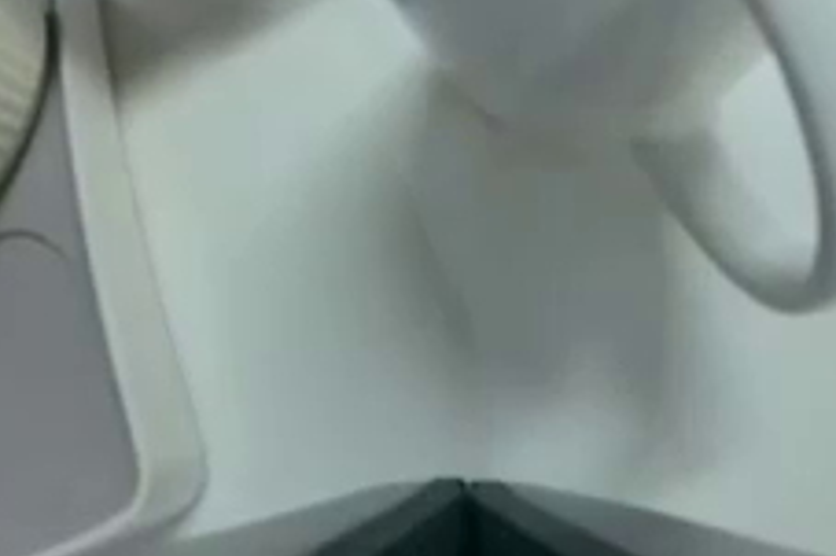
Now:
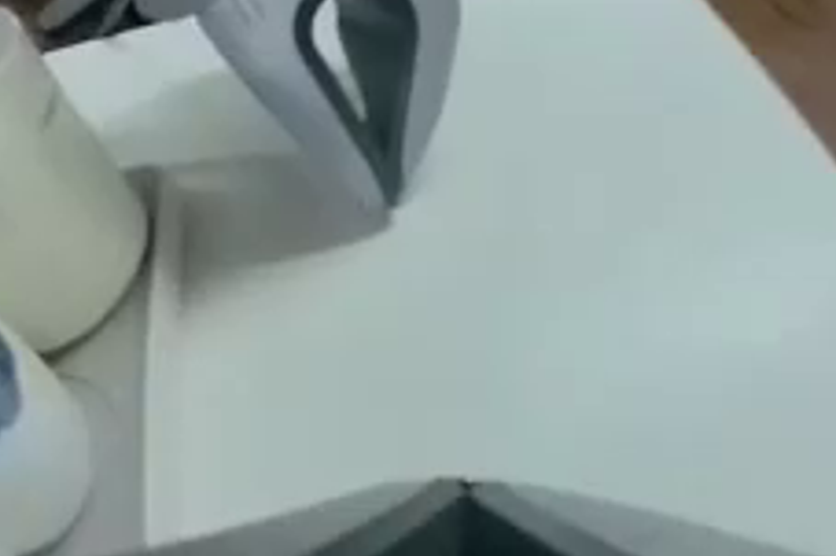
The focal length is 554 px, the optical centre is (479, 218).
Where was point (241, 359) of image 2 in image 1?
[196, 137]
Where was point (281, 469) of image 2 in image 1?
[278, 255]
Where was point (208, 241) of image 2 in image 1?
[130, 22]
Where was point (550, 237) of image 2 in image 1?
out of view
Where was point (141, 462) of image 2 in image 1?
[98, 301]
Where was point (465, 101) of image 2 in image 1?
out of view
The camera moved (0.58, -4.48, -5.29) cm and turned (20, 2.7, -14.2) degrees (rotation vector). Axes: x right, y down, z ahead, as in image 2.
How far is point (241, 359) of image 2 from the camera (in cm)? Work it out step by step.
Same point in image 1: (196, 137)
Lens distortion: too large to triangulate
Depth ≈ 19.6 cm
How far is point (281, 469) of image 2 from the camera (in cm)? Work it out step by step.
Same point in image 1: (278, 255)
Lens distortion: too large to triangulate
Depth ≈ 17.0 cm
